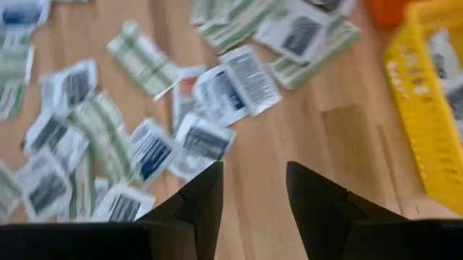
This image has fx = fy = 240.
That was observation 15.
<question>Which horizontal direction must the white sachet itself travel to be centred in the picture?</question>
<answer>right</answer>
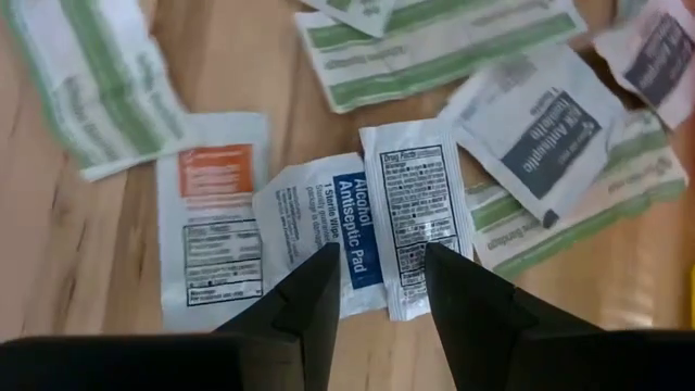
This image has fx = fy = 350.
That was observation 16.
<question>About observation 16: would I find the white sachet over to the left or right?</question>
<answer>right</answer>
